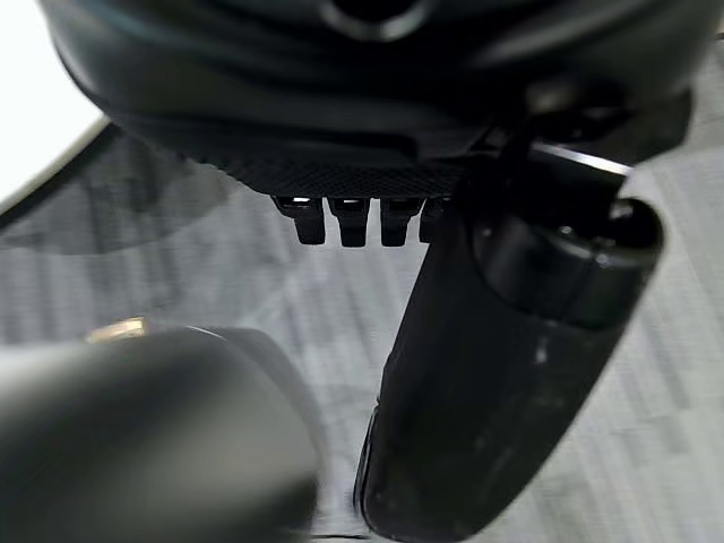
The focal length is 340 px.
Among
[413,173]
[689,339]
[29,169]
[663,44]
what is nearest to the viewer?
[663,44]

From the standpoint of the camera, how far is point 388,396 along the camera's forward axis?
0.072 metres

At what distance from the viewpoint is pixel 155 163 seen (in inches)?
28.35

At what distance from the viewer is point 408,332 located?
66mm

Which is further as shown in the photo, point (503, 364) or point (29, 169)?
point (29, 169)

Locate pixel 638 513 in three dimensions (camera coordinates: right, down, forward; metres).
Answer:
(0.434, 0.386, 0.570)

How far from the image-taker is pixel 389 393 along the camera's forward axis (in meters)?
0.071

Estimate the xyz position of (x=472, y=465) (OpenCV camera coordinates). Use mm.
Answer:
(17, 33, 61)

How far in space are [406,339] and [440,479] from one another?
0.027m

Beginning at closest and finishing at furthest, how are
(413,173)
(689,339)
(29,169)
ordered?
(413,173)
(29,169)
(689,339)

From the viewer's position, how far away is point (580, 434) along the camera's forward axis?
0.596 m

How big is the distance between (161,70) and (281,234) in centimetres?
66.2

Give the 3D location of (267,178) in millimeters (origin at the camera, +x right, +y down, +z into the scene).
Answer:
(-25, -23, 77)

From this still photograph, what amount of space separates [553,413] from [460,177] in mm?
43

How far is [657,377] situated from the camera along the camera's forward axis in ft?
1.994

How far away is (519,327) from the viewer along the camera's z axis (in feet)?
0.156

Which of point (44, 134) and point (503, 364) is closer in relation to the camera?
point (503, 364)

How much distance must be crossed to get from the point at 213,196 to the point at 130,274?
22.2 cm

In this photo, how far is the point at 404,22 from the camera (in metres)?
0.042

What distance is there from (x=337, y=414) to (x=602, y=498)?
0.468 meters

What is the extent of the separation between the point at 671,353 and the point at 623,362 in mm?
86

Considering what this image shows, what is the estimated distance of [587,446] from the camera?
59.2 centimetres

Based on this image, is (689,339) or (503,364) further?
(689,339)
